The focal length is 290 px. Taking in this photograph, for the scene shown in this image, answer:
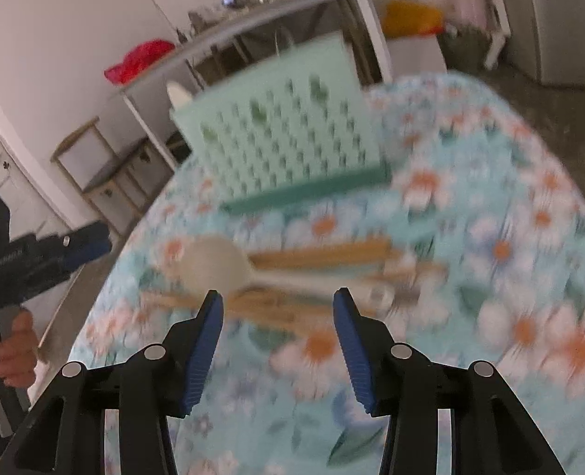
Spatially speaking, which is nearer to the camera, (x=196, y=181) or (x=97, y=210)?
(x=196, y=181)

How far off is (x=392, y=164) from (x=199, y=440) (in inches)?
11.37

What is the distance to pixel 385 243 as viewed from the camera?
7.98 inches

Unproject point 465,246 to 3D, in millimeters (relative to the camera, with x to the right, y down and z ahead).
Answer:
(125, 7, 180)

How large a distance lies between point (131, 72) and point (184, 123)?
103.8cm

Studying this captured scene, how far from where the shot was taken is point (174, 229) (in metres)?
0.345

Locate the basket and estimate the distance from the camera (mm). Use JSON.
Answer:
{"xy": [276, 141], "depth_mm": 252}

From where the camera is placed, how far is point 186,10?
65.54 inches

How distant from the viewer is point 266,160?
0.268m

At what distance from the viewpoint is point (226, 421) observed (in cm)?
15.6

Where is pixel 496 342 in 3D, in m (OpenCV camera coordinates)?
(0.122, 0.063, 0.130)

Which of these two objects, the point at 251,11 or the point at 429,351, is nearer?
the point at 429,351

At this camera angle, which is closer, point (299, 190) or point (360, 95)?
point (360, 95)

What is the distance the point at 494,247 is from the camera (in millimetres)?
169

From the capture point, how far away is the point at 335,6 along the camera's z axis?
1253 millimetres

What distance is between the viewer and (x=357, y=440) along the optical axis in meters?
0.124

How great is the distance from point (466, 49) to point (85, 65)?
7.796ft

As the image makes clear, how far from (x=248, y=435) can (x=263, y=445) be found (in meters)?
0.012
